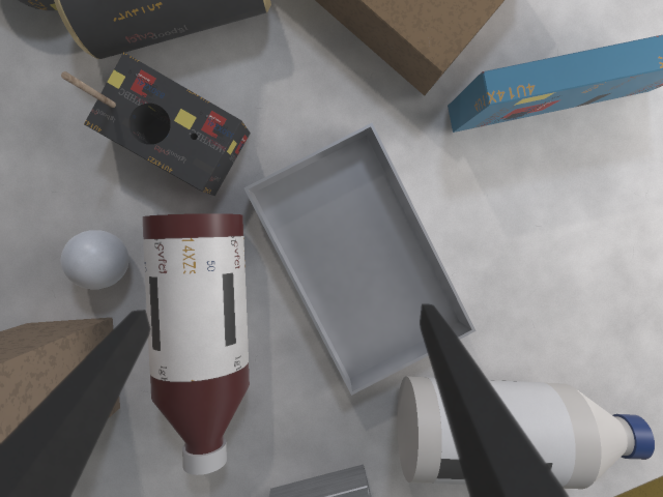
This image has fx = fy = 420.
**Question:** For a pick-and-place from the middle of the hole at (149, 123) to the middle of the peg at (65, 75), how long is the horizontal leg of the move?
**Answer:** 3 cm.

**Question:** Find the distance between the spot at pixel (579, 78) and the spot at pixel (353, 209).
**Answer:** 17 cm.

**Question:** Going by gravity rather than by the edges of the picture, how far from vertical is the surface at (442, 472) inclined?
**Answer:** 65°.

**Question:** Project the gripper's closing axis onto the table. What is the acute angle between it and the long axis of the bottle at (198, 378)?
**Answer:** 89°.

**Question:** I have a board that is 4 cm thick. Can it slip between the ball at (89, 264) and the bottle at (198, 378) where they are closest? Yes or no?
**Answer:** No.

